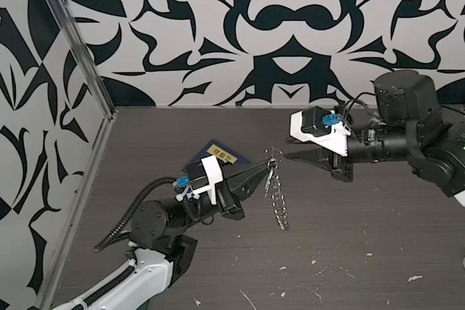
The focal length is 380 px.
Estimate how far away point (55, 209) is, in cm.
100.0
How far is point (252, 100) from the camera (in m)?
1.240
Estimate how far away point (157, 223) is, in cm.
54.4
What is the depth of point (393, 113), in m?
0.478
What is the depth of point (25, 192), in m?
0.871
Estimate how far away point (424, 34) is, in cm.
107.7
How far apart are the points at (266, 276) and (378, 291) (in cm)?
25.7
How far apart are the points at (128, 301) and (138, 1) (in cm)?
76.6
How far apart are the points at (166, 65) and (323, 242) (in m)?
0.681
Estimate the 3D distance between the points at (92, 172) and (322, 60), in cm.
75.0
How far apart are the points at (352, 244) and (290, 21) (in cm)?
60.7
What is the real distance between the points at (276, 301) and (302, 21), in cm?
71.5
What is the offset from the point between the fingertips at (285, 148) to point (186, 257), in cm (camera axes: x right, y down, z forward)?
-16.0, 17.7, 2.3
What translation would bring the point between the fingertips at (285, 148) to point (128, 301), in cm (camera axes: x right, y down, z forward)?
-21.5, 20.7, -8.2
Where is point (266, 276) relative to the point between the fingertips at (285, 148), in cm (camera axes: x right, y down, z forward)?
-3.6, 29.9, 29.5
